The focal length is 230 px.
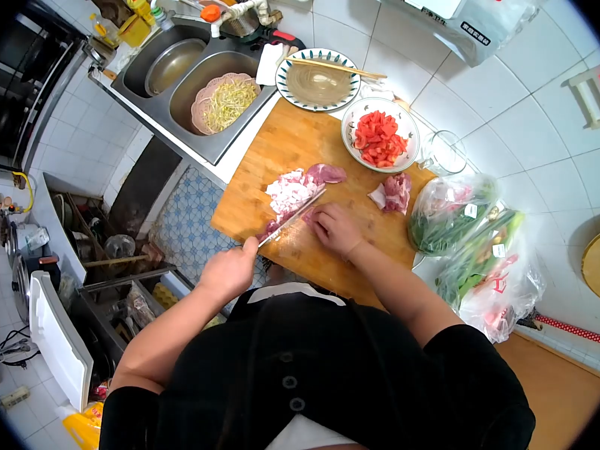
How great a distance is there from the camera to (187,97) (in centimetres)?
60.0

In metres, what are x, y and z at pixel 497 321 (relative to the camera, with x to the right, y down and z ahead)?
(0.551, 0.269, 0.427)

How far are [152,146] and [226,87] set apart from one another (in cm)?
94.1

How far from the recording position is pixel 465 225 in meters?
0.446

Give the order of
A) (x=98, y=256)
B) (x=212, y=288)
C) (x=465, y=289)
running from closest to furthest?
(x=212, y=288)
(x=465, y=289)
(x=98, y=256)

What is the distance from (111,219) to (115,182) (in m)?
0.270

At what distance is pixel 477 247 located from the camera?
45.5cm

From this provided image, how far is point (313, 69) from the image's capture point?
1.600 ft

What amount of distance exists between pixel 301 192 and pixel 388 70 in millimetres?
369

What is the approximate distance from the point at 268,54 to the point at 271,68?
62 mm

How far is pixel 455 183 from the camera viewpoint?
1.504ft

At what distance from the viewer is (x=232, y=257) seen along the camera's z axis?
0.357 metres

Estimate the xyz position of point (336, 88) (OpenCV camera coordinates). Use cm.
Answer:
(8.9, -33.0, 48.8)

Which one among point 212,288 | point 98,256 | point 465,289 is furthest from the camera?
point 98,256

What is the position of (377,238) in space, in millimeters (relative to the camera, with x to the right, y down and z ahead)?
(176, 30, 504)

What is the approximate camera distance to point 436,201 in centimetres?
46.1

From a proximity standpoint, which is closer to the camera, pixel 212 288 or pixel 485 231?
pixel 212 288

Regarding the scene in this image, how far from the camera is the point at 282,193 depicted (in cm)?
49.0

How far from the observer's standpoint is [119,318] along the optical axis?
77.6cm

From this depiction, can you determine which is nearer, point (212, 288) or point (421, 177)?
point (212, 288)

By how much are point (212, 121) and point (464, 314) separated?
0.917m

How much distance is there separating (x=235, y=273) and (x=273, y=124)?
14.19 inches

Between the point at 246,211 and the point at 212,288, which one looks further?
the point at 246,211
